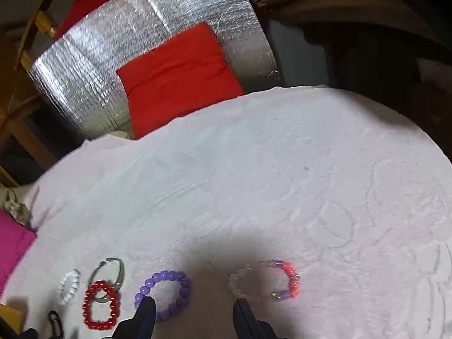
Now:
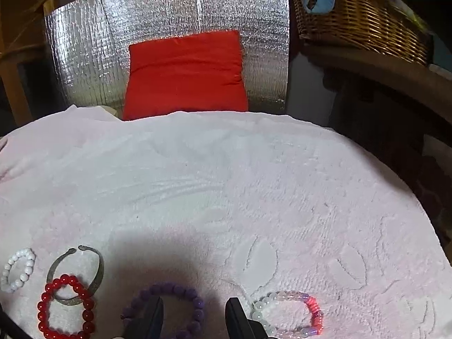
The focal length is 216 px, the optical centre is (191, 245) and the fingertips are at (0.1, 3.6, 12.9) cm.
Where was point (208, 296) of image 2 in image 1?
[193, 275]
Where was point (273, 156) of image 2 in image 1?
[255, 137]
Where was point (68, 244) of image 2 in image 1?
[100, 259]
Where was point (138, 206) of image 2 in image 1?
[145, 218]
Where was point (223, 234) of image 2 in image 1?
[206, 223]
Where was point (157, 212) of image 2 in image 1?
[157, 219]
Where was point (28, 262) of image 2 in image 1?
[74, 279]
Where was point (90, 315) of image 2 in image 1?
[116, 305]
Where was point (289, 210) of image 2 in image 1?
[266, 185]
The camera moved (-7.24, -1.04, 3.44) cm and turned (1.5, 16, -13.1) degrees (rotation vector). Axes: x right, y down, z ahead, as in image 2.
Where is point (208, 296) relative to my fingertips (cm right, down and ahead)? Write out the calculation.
Same point in image 1: (193, 275)
Lens distortion: small
Corrected for the turn = (193, 275) rotated by (-1.5, -16, 13.1) degrees = (124, 275)
Shift in x = 124 - 208 = -84 px
Pixels from centre = 124 - 191 = -67 px
Depth = (focal length * move right - pixels from centre * move ahead) / shift = (216 * (-7.24) - (-67) * 3.44) / (-84) = (-1563.84 - (-230.48)) / (-84) = -1333.36 / (-84) = 15.9 cm
Right of the camera ≈ 1.2 cm
Down from the camera ≈ 3.9 cm
Offset = (right, down, depth) - fingertips = (1.2, 3.9, 15.9) - (0.1, 3.6, 12.9) = (1.1, 0.3, 3.0) cm
Between the fingers? no
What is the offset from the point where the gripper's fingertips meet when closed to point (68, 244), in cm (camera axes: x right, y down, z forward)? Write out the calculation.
Same point in image 1: (100, 259)
Lens distortion: too large to triangulate
Depth by eye ≈ 20.2 cm
Right of the camera ≈ -13.1 cm
Down from the camera ≈ -0.1 cm
Offset = (right, down, depth) - fingertips = (-13.1, -0.1, 20.2) - (0.1, 3.6, 12.9) = (-13.2, -3.7, 7.3) cm
Between the fingers? no
